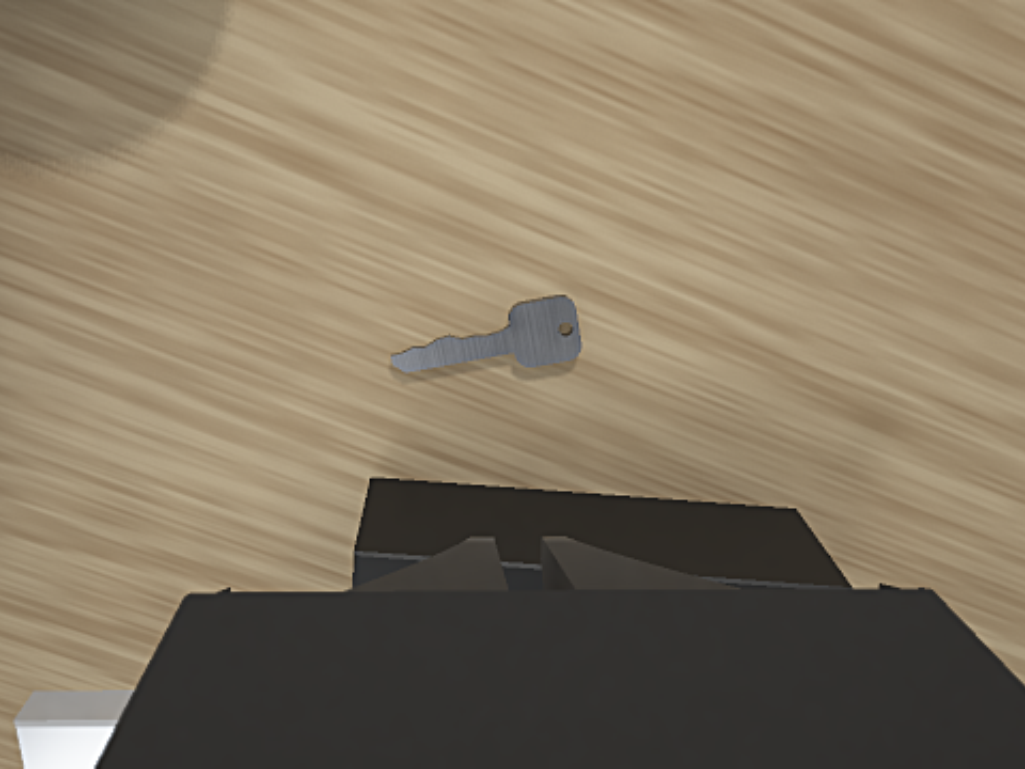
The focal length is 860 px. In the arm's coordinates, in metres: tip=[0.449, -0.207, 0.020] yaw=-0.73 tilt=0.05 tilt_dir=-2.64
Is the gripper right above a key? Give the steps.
Key: pixel (517, 338)
Spot straight below the gripper: (497, 350)
Offset right in the picture ≈ 0.006 m
Offset up in the picture ≈ 0.004 m
Picture right, in the arm's axes = (cos(yaw), sin(yaw)) = (cos(-0.73), sin(-0.73)) = (0.745, -0.667)
Picture up, in the arm's axes = (-sin(yaw), cos(yaw)) = (0.667, 0.745)
Move = offset right × picture right + offset up × picture up = 0.006 × (0.745, -0.667) + 0.004 × (0.667, 0.745) = (0.007, -0.001) m
New position = tip + move = (0.449, -0.207) + (0.007, -0.001) = (0.456, -0.208) m
Length of the move = √(0.007² + (-0.001)²) = 0.007 m
Lined up (within 0.02 m)? 0.007 < 0.02, so yes
